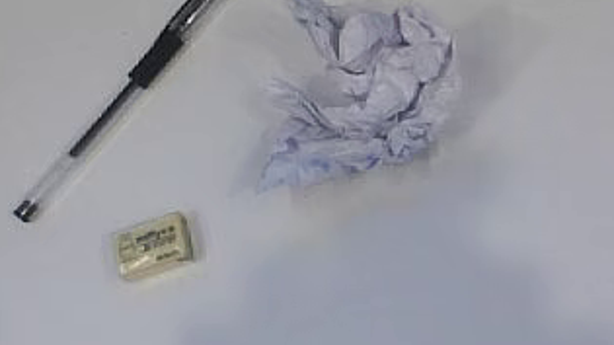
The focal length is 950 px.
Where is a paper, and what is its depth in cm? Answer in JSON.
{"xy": [379, 102], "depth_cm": 39.8}
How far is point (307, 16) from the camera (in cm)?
39.8
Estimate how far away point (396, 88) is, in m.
0.400
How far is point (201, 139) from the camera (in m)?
0.441
